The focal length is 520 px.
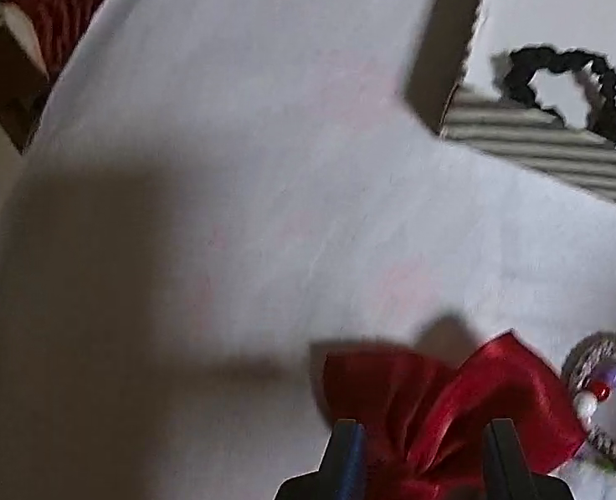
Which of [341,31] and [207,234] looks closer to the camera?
[207,234]

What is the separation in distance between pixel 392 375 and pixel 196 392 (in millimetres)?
70

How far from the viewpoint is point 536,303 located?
0.613 ft

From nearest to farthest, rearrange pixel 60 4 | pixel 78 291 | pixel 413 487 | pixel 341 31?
1. pixel 413 487
2. pixel 78 291
3. pixel 341 31
4. pixel 60 4

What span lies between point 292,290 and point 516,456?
4.44 inches

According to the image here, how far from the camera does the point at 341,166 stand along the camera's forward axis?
20.9 cm

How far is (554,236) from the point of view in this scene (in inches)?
7.80

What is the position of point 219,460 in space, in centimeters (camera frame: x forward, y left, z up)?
(16.7, 3.3, -7.1)

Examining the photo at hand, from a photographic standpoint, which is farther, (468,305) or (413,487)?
(468,305)

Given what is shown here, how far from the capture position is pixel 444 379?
156mm

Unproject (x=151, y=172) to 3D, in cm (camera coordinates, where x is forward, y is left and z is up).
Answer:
(21.0, 6.7, 3.3)

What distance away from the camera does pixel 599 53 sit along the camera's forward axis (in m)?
0.216

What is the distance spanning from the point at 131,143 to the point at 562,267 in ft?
0.628

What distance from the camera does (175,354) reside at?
181 mm

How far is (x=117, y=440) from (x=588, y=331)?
7.38 inches

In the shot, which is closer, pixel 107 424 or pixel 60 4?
pixel 107 424

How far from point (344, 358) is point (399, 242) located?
5.4cm

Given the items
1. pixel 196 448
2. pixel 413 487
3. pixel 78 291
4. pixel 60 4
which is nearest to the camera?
pixel 413 487

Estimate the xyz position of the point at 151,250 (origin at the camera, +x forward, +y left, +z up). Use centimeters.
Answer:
(19.6, 6.2, 0.1)

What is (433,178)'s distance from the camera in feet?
0.681

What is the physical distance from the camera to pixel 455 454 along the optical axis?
146 millimetres

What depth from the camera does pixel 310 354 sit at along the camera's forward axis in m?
0.181

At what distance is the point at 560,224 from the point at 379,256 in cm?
8.1
